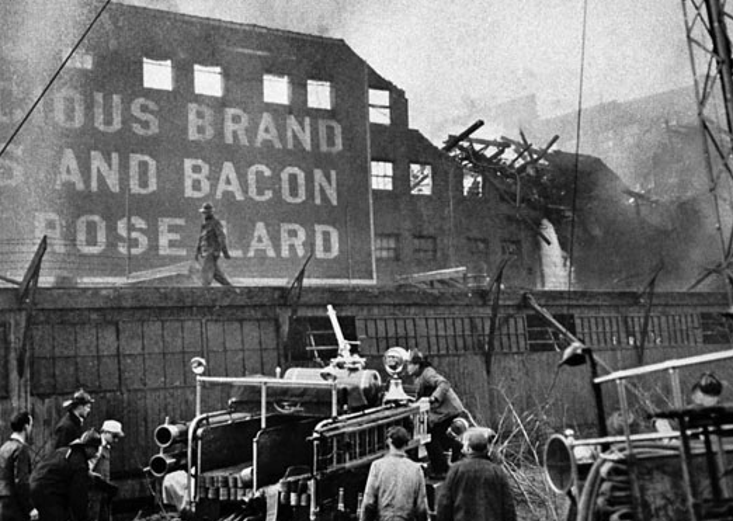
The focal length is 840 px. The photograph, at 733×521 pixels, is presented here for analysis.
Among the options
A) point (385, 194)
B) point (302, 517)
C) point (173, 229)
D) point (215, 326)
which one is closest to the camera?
point (302, 517)

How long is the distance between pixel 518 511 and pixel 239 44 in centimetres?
1935

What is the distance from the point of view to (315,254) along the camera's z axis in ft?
93.5

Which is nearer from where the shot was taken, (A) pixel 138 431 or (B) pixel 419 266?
(A) pixel 138 431

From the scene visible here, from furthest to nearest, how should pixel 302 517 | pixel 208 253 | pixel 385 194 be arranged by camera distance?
pixel 385 194, pixel 208 253, pixel 302 517

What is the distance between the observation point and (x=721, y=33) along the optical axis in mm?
15013

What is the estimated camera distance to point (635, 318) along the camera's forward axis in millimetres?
21002

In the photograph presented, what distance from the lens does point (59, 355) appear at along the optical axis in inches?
531

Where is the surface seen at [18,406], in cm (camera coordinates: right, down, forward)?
(-537, 226, 1294)

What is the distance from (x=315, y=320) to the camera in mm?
16102

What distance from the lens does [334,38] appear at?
2986 centimetres

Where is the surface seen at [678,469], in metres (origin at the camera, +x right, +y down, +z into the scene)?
(2.11, 1.41, 5.70)

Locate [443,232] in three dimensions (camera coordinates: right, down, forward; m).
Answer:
(2.86, -1.05, 31.61)

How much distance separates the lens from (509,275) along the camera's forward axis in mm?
32562

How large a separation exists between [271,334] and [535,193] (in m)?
20.5

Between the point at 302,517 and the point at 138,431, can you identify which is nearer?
the point at 302,517

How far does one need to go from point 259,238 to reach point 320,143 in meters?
4.13

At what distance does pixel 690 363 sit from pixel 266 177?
22833mm

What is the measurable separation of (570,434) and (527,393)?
39.7ft

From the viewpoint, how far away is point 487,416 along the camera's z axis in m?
17.3

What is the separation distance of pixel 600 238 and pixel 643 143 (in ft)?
30.7

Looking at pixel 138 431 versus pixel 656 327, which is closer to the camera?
pixel 138 431

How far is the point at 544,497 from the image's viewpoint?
12.5 metres
